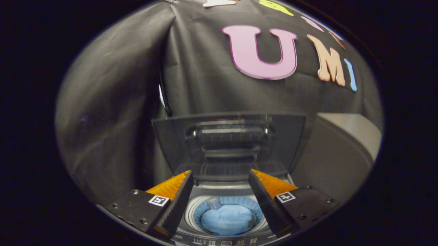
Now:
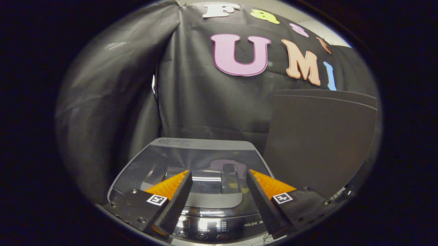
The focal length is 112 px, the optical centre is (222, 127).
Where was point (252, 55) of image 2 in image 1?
[279, 53]
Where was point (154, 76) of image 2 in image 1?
[159, 86]
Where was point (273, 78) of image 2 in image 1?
[303, 80]
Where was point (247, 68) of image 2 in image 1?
[276, 68]
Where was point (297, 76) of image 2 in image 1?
[327, 77]
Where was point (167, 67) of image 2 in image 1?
[173, 73]
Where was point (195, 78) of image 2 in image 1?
[212, 84]
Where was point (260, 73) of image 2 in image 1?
[290, 75]
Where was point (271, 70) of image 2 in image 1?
[300, 71]
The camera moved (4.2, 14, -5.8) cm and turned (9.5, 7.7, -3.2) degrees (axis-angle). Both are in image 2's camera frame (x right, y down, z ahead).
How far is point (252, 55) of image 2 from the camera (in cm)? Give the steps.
In image 1: (279, 53)
Lens distortion: too large to triangulate
Depth by eye ≈ 42.8 cm
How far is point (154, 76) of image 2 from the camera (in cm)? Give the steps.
In image 1: (159, 86)
Lens distortion: too large to triangulate
Depth by eye ≈ 40.1 cm
